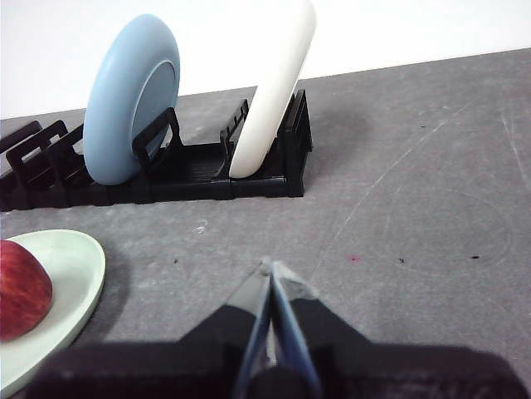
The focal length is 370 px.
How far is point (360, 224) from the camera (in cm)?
33.8
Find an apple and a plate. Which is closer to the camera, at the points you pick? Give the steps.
Apple: at (25, 280), depth ≈ 27.4 cm
Plate: at (135, 86), depth ≈ 36.1 cm
Comparison: 27.4 < 36.1
Closer: apple
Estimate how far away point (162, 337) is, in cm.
27.2
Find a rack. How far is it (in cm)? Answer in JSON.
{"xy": [34, 187], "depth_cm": 48.2}
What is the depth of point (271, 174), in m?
0.399
